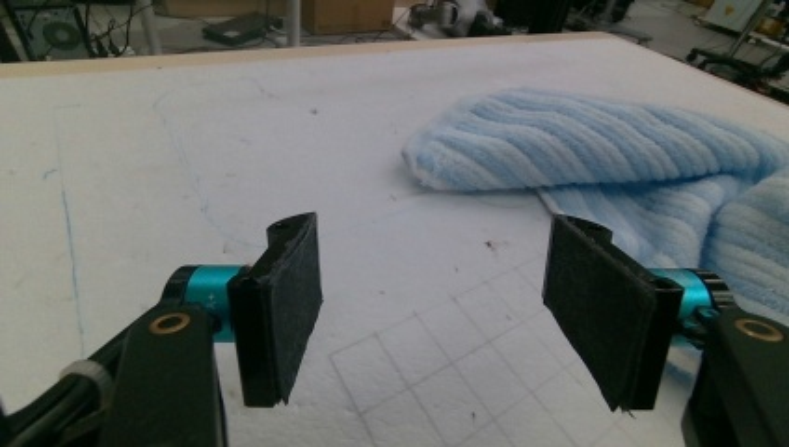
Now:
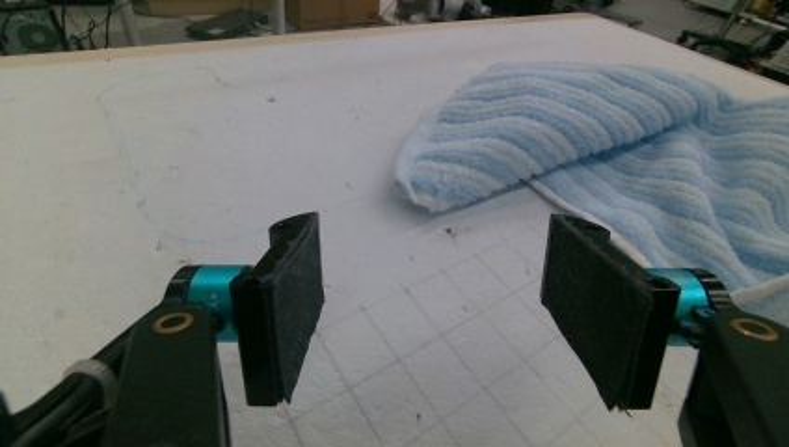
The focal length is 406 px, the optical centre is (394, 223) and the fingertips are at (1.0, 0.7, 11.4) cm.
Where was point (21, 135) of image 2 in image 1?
[88, 139]
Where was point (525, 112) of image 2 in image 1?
[542, 125]
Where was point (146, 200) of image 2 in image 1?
[208, 205]
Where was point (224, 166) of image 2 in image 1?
[276, 175]
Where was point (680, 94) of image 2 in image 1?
[697, 121]
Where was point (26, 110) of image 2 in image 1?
[90, 116]
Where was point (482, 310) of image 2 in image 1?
[523, 320]
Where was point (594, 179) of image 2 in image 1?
[610, 210]
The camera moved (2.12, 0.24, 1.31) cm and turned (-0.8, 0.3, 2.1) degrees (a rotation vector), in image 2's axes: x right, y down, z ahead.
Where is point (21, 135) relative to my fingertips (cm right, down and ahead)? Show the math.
In image 1: (88, 139)
Lens distortion: small
Corrected for the turn = (88, 139) rotated by (0.8, -0.3, -2.1) degrees = (81, 144)
Shift in x = 81 - 21 = 60 px
Pixels from centre = 81 - 394 = -313 px
Depth = (focal length * move right - pixels from centre * move ahead) / shift = (406 * 2.12 - (-313) * 1.31) / 60 = (860.72 - (-410.03)) / 60 = 1270.75 / 60 = 21.2 cm
Right of the camera ~ -19.7 cm
Down from the camera ~ -4.7 cm
Offset = (right, down, depth) - fingertips = (-19.7, -4.7, 21.2) - (1.0, 0.7, 11.4) = (-20.7, -5.4, 9.8) cm
Between the fingers? no
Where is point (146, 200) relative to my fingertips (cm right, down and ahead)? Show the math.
In image 1: (208, 205)
Lens distortion: small
Corrected for the turn = (208, 205) rotated by (0.8, -0.3, -2.1) degrees = (205, 206)
Shift in x = 205 - 146 = 59 px
Pixels from centre = 205 - 394 = -189 px
Depth = (focal length * move right - pixels from centre * move ahead) / shift = (406 * 2.12 - (-189) * 1.31) / 59 = (860.72 - (-247.59)) / 59 = 1108.31 / 59 = 18.8 cm
Right of the camera = (x - centre x) * depth / focal length = (146 - 394) * 18.8 / 406 = -11.5 cm
Down from the camera = (y - centre y) * depth / focal length = (200 - 223) * 18.8 / 406 = -1.1 cm
Offset = (right, down, depth) - fingertips = (-11.5, -1.1, 18.8) - (1.0, 0.7, 11.4) = (-12.5, -1.8, 7.4) cm
Between the fingers? no
